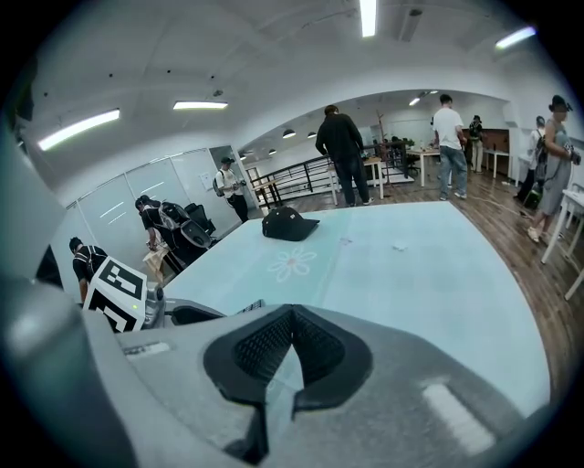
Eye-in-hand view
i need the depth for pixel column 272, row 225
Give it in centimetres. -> 56.8 centimeters
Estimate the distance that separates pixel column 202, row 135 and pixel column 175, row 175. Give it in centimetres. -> 134.5 centimeters
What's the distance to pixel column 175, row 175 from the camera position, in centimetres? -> 237.1 centimeters
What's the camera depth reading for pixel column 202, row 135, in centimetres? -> 274.7 centimeters
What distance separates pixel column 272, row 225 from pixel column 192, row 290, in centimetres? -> 42.2 centimeters
